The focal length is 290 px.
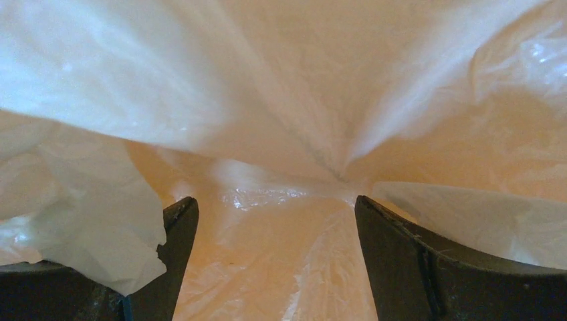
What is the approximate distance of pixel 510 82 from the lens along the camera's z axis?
127 millimetres

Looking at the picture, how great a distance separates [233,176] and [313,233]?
2.22 inches

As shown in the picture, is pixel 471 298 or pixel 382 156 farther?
pixel 382 156

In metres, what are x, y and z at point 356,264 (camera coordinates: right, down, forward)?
(0.041, 0.057, 0.162)

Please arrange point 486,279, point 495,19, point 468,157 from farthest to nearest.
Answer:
point 468,157
point 495,19
point 486,279

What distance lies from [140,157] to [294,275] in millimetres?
109

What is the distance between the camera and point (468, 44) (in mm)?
123

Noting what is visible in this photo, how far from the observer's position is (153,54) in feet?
0.439

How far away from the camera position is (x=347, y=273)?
16.3 centimetres

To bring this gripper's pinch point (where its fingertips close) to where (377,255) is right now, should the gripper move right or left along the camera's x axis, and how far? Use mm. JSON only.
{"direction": "right", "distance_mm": 42}

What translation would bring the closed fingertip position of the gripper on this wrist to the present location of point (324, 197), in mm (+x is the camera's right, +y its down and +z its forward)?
(27, 0, 18)

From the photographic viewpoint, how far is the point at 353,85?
13.6cm

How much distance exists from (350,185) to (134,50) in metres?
0.128

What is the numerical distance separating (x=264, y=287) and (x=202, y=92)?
4.42 inches

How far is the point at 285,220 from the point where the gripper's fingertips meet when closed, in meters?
0.024

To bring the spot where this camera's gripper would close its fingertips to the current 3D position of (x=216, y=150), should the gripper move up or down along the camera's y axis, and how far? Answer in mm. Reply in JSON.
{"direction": "up", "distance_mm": 27}

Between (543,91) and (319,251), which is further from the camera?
(319,251)

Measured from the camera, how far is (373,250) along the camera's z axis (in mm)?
123

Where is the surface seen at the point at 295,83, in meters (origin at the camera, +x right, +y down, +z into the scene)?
(0.005, -0.037, 0.137)

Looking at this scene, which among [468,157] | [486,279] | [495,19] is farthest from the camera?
[468,157]

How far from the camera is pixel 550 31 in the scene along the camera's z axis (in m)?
0.116

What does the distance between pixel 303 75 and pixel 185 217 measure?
84 mm

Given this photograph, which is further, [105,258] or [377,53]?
[377,53]

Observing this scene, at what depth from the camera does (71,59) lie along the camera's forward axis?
137 mm

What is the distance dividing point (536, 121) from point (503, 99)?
0.020 meters

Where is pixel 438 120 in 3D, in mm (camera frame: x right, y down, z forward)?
(74, -20, 137)

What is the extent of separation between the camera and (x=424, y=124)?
0.138 meters
